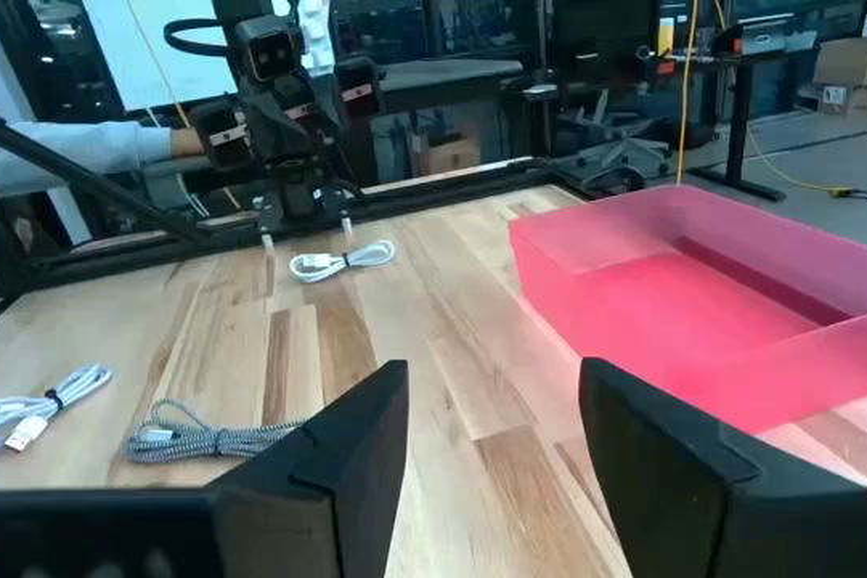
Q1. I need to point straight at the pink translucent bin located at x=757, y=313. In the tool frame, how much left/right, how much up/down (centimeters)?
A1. The in-plane displacement from the gripper axis to the pink translucent bin located at x=757, y=313 amounts to 23.2 centimeters to the right and 10.6 centimeters down.

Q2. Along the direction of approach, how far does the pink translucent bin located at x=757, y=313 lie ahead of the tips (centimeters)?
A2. Along where the gripper points, the separation between its tips and the pink translucent bin located at x=757, y=313 is 28.4 centimeters.

